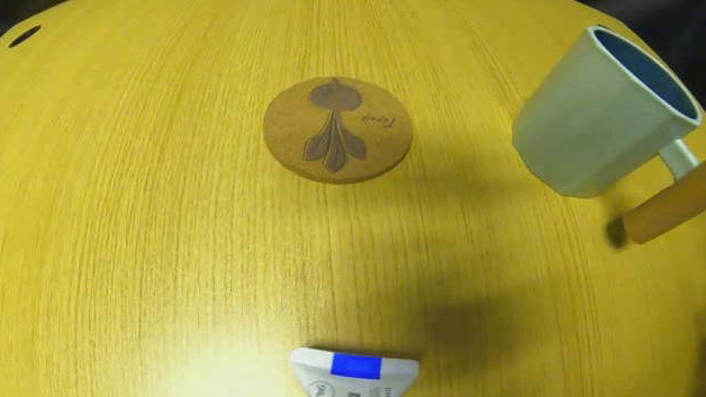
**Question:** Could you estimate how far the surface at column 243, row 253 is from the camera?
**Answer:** 16.1 cm, roughly.

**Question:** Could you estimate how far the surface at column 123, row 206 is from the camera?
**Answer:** 16.7 cm, roughly.

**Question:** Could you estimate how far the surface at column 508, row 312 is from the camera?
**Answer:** 15.9 cm, roughly.

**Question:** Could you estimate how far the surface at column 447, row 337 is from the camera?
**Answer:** 15.0 cm, roughly.

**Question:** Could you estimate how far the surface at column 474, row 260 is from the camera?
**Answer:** 17.2 cm, roughly.

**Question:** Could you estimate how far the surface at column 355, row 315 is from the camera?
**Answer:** 15.2 cm, roughly.

